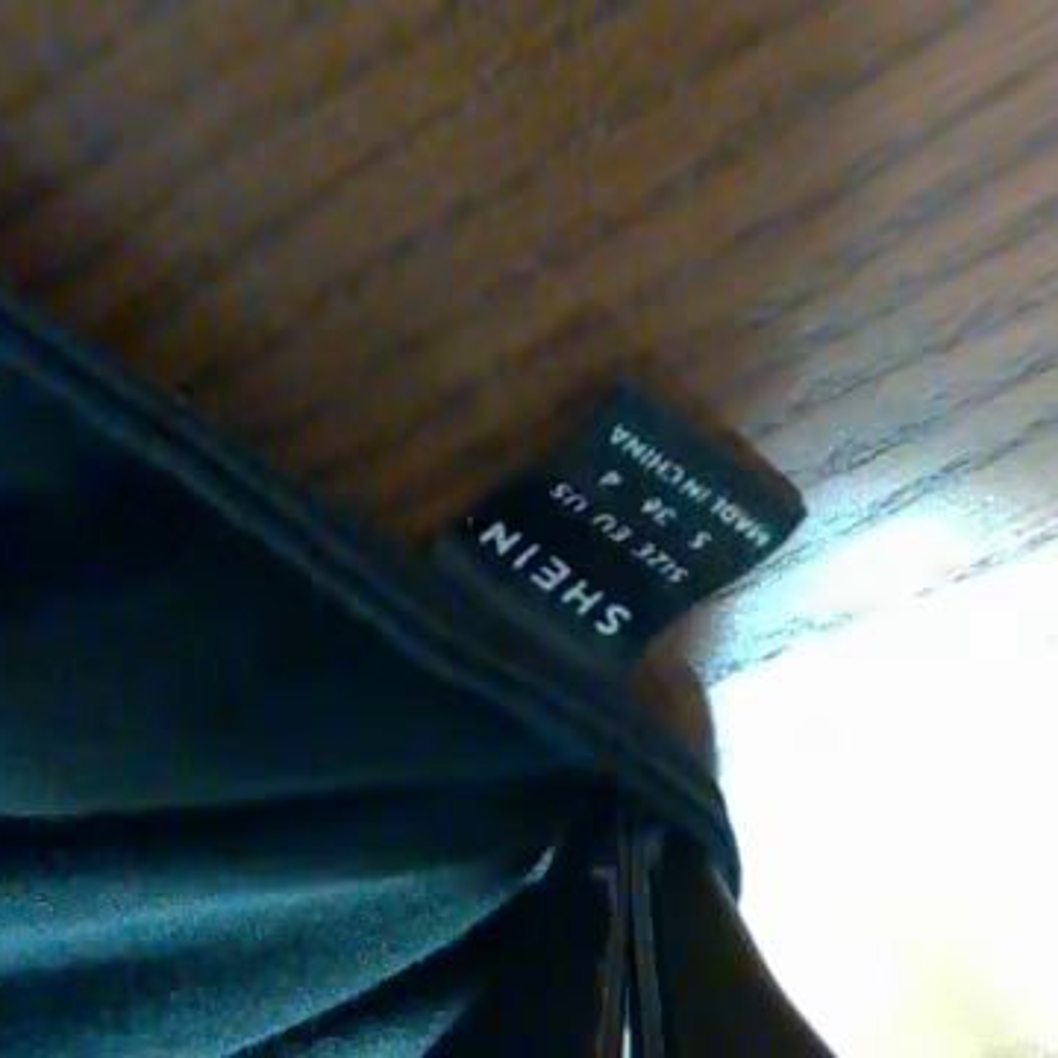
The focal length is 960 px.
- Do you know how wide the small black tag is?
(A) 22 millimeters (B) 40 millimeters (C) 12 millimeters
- A
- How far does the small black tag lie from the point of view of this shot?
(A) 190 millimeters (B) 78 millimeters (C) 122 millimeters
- B
